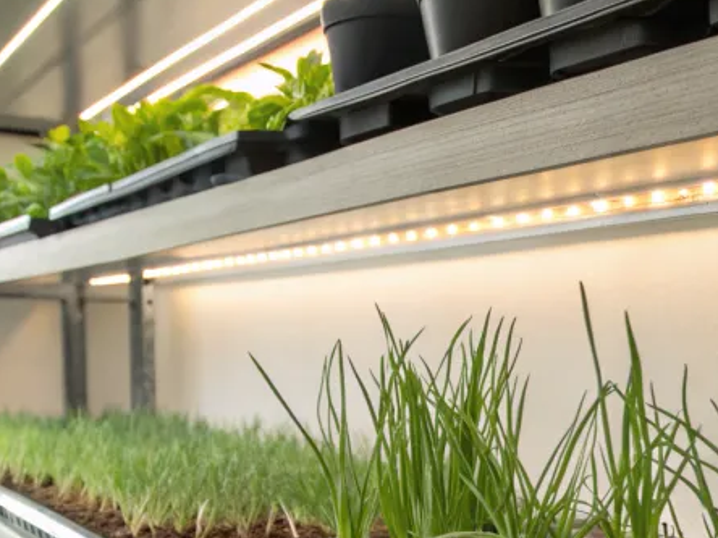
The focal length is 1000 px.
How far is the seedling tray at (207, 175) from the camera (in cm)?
106.4
